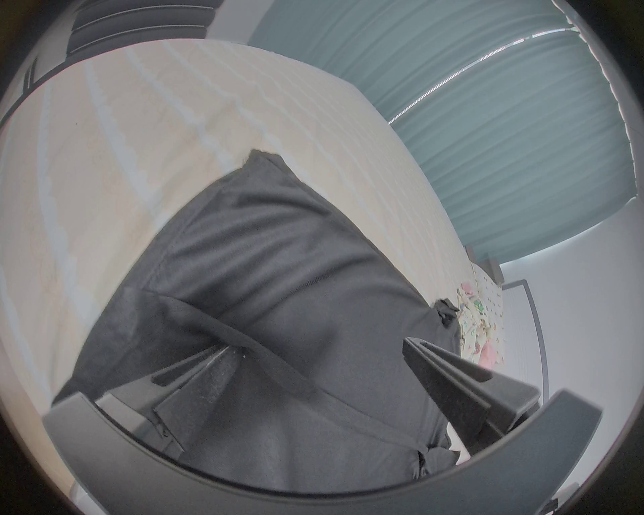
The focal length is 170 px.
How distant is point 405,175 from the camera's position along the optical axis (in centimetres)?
54.2

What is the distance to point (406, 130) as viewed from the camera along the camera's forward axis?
3.563ft

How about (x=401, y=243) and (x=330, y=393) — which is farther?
(x=401, y=243)

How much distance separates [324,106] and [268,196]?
0.367 metres

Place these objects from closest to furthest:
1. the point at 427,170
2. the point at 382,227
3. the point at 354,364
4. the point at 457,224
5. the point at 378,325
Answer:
the point at 354,364 → the point at 378,325 → the point at 382,227 → the point at 427,170 → the point at 457,224

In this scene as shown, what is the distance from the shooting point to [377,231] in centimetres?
26.9

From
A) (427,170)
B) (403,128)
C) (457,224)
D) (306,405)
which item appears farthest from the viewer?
(457,224)

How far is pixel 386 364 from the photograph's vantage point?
7.18 inches

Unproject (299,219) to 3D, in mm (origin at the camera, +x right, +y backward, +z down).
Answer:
(-21, -166, -37)

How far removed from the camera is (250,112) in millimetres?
179

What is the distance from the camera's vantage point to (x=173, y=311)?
0.081 m

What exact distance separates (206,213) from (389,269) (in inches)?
8.97

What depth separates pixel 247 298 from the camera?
11.3 cm

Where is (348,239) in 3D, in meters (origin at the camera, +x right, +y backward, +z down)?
(0.031, -0.200, -0.021)

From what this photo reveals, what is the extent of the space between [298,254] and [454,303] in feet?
1.880

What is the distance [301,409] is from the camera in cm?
10.5

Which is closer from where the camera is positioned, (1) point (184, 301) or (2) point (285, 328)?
(1) point (184, 301)

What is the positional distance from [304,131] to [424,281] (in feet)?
1.190

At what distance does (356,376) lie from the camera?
151 mm

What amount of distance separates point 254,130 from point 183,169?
107 millimetres

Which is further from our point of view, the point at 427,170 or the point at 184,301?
the point at 427,170

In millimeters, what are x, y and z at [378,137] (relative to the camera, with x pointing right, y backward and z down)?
(198, -514, -413)

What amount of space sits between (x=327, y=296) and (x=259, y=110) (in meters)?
0.261
